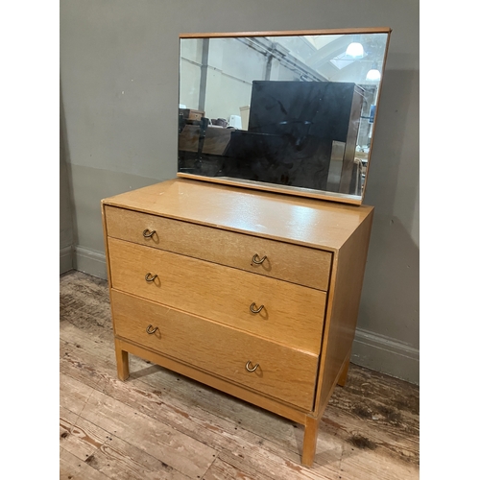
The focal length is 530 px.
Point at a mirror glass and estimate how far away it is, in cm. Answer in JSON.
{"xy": [281, 109], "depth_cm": 186.9}
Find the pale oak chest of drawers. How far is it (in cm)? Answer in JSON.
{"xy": [238, 290], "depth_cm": 161.3}
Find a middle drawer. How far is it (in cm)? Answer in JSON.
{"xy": [222, 294], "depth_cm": 164.7}
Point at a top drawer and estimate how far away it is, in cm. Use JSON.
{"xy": [222, 248], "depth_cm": 159.0}
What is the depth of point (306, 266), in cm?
148.3
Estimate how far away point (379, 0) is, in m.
1.768
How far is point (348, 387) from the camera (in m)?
2.045
